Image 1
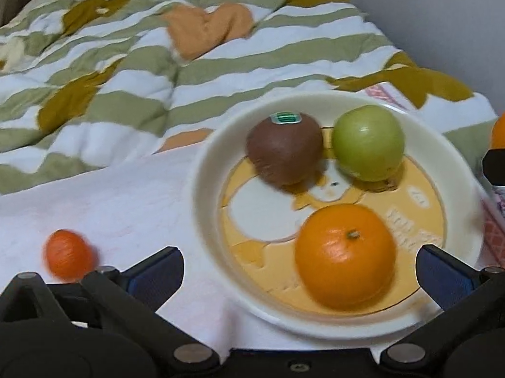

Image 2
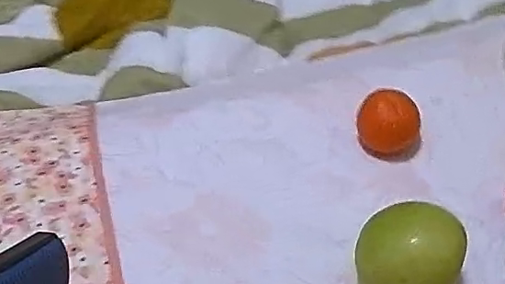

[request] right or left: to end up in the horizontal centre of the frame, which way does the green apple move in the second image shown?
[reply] Left.
